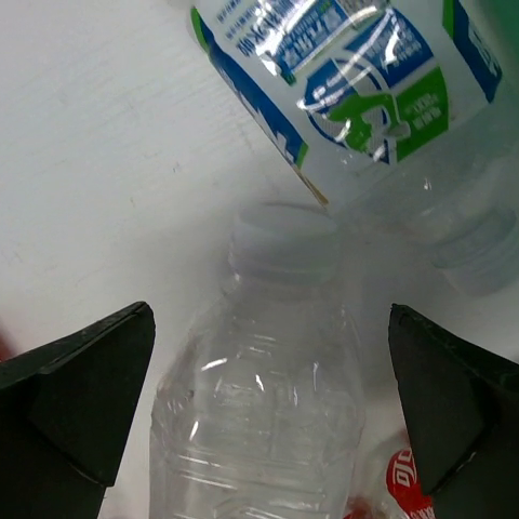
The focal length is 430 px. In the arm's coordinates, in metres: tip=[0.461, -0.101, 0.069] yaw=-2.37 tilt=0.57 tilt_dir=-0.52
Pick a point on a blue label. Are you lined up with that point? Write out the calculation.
Blue label: pixel (481, 60)
Spot straight below the gripper: (294, 260)
Gap right in the image ~ 0.058 m
Gap up in the image ~ 0.079 m
Image right, in the arm's axes = (cos(yaw), sin(yaw)) = (cos(-2.37), sin(-2.37)) = (-0.717, -0.697)
Image up, in the arm's axes = (-sin(yaw), cos(yaw)) = (0.697, -0.717)
Move = gap right * image right + gap up * image up = 0.058 * (-0.717, -0.697) + 0.079 * (0.697, -0.717) = (0.013, -0.097) m
Goal = tip + move = (0.461, -0.101) + (0.013, -0.097) = (0.474, -0.198) m
Distance to move = sqrt(0.013**2 + (-0.097)**2) = 0.098 m
Lined up (within 0.02 m)? 0.098 >= 0.02, so no
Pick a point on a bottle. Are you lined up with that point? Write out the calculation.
Bottle: pixel (257, 415)
Spot straight below the gripper: (294, 260)
Gap right in the image ~ -0.021 m
Gap up in the image ~ -0.096 m
Image right, in the arm's axes = (cos(yaw), sin(yaw)) = (cos(-2.37), sin(-2.37)) = (-0.717, -0.697)
Image up, in the arm's axes = (-sin(yaw), cos(yaw)) = (0.697, -0.717)
Move = gap right * image right + gap up * image up = -0.021 * (-0.717, -0.697) + (-0.096) * (0.697, -0.717) = (-0.052, 0.083) m
Goal = tip + move = (0.461, -0.101) + (-0.052, 0.083) = (0.409, -0.018) m
Distance to move = sqrt((-0.052)**2 + 0.083**2) = 0.098 m
Lined up (within 0.02 m)? 0.098 >= 0.02, so no
